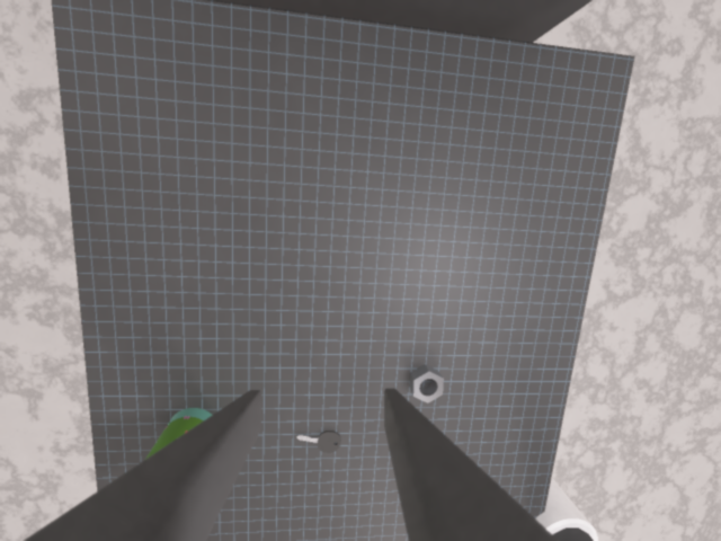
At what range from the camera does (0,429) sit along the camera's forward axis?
1272mm

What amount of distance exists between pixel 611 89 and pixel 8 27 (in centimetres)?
153.2

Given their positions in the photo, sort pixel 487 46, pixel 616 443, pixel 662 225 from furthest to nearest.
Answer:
1. pixel 616 443
2. pixel 662 225
3. pixel 487 46

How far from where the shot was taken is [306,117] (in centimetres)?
32.6

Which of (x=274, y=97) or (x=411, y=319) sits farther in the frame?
(x=411, y=319)

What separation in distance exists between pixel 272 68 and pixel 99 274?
246mm

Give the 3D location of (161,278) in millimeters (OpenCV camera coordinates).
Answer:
(-189, 8, 340)

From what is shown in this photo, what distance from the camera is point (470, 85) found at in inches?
13.30

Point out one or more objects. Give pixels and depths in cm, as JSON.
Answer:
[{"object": "key", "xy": [325, 441], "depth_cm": 39.3}, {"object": "nut", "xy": [432, 388], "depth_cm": 39.1}]

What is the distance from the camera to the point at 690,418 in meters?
1.640

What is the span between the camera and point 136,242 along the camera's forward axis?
331 millimetres

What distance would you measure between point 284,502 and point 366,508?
97 millimetres

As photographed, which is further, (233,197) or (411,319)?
(411,319)

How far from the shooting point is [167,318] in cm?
34.8

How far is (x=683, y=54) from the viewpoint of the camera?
1.291 meters

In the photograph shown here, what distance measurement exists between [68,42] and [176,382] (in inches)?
12.31

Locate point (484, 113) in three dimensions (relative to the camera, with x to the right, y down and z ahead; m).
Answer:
(0.120, -0.151, 0.345)

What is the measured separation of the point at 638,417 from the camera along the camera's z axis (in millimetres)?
1603
